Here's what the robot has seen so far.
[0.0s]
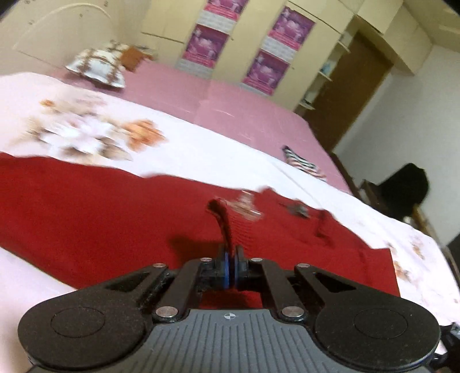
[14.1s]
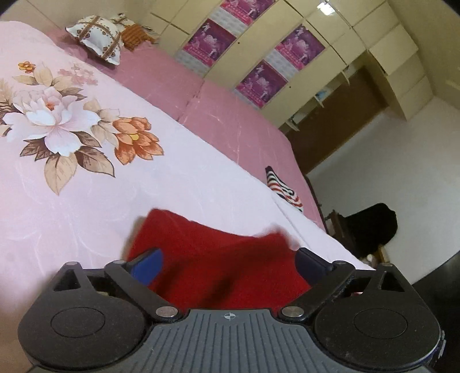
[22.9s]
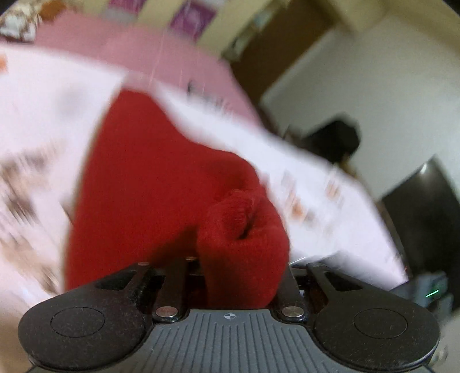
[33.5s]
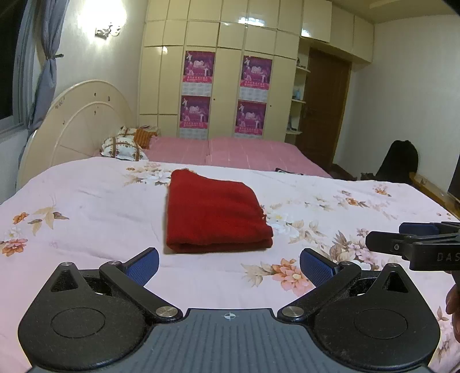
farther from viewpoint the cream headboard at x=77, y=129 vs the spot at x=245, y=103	The spot at x=245, y=103
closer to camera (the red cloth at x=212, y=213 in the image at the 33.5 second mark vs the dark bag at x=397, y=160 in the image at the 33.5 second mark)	The red cloth
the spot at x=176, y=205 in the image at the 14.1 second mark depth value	21.0 centimeters
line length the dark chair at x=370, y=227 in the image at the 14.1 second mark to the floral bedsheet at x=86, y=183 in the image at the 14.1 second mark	266.6 centimeters
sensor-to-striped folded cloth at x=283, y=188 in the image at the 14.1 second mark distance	106.9 centimeters
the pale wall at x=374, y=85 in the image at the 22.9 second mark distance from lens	190.0 centimeters
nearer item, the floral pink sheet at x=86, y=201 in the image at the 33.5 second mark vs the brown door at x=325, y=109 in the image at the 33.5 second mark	The floral pink sheet
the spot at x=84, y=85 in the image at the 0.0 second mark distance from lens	83.0 centimeters
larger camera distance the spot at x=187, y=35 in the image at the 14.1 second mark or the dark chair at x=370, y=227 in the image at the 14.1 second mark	The dark chair at x=370, y=227 in the image at the 14.1 second mark
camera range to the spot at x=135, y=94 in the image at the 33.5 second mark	239.7 centimeters
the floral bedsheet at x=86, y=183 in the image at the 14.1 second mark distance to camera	15.1 centimeters
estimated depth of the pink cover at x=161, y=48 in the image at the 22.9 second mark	105.3 centimeters
